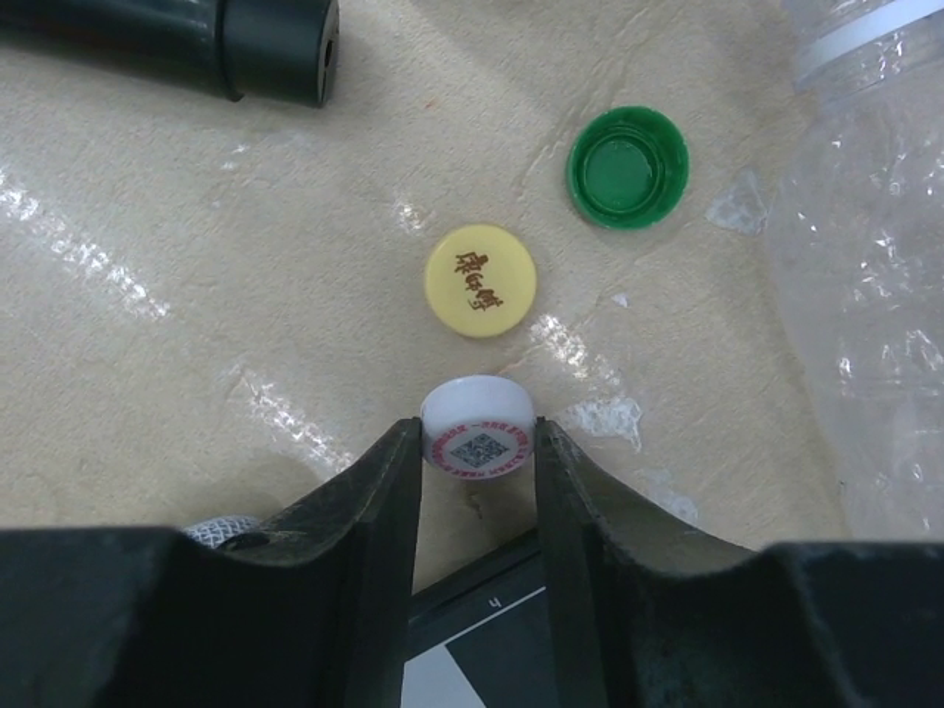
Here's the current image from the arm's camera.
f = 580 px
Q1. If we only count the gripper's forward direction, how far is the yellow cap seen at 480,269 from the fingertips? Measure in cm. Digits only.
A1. 3.2

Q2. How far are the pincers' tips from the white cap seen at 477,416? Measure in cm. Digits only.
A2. 1.4

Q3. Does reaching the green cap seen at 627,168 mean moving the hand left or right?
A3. right

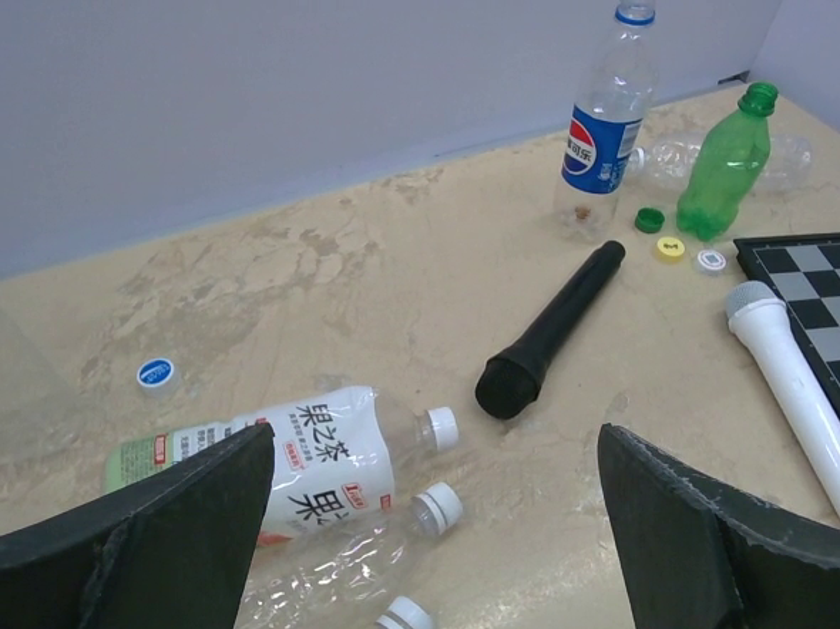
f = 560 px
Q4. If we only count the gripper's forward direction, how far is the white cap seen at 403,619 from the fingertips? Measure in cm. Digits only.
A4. 1.5

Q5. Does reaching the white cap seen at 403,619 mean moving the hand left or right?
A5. left

